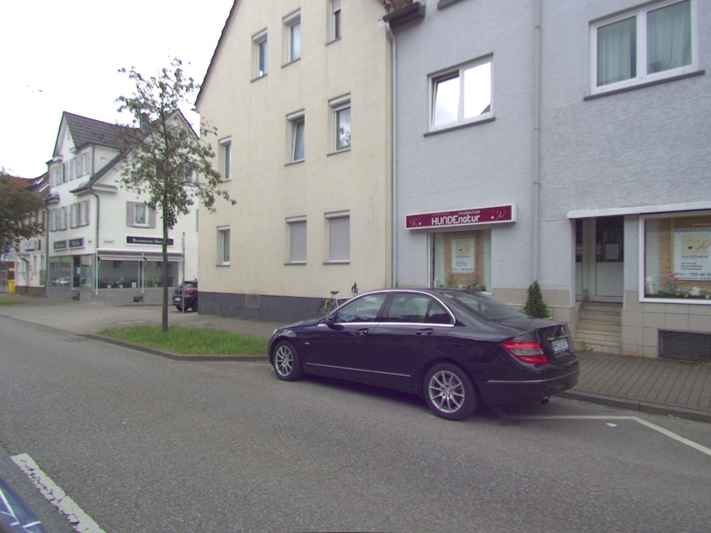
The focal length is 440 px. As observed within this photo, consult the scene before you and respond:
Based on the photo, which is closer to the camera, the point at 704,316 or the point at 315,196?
the point at 704,316

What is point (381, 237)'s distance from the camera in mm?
10805

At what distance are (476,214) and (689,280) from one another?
3.79m

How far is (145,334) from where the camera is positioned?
10.0m

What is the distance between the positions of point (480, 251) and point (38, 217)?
32.7 metres

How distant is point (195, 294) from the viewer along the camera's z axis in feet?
60.5

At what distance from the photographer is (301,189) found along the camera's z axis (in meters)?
12.7

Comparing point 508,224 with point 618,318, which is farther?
point 508,224

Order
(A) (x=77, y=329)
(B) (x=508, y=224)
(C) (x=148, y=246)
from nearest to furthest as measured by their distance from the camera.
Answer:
(B) (x=508, y=224), (A) (x=77, y=329), (C) (x=148, y=246)

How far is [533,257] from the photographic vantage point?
8748 millimetres

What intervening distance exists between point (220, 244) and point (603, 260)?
11843 mm

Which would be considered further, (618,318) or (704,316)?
(618,318)

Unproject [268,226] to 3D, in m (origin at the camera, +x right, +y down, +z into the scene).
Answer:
(-2.68, -1.20, 13.63)

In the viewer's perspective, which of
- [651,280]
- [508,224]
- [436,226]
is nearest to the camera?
[651,280]

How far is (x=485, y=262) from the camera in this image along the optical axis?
9.74 meters

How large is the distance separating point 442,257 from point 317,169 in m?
4.34

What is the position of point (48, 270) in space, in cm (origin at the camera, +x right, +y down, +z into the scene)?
(-2036, 27, 2900)

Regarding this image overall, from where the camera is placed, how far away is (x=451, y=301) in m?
5.11

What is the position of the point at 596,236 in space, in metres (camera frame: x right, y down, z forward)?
(5.00, -0.61, 9.31)

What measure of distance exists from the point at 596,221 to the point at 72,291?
1086 inches

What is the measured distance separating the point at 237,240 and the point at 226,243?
4.49 ft

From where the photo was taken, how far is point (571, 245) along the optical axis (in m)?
8.34

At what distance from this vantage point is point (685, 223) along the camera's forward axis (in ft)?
24.4
